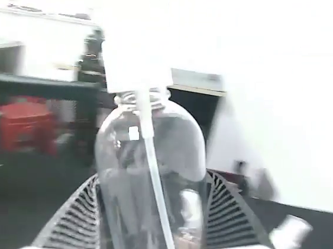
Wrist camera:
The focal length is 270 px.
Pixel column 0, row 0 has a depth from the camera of 2.09 meters.
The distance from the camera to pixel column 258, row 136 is 1.49 meters.
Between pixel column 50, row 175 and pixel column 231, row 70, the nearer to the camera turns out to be pixel column 50, row 175.
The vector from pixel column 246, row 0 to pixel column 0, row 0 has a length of 1.83 meters.
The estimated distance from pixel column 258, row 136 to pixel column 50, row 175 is 1.22 meters.
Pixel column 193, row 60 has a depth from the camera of 2.19 meters.
